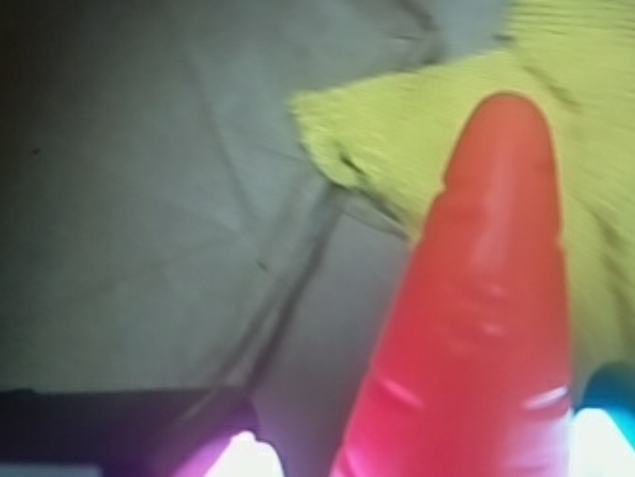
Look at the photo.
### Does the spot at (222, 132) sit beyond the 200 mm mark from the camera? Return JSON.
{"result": false}

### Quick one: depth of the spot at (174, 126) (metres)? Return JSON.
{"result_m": 0.151}

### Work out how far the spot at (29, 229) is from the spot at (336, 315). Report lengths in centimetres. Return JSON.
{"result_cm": 7.6}

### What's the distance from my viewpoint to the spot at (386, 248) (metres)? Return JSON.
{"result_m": 0.144}

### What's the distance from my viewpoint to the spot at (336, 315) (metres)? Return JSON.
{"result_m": 0.146}

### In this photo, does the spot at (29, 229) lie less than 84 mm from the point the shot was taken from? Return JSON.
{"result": false}

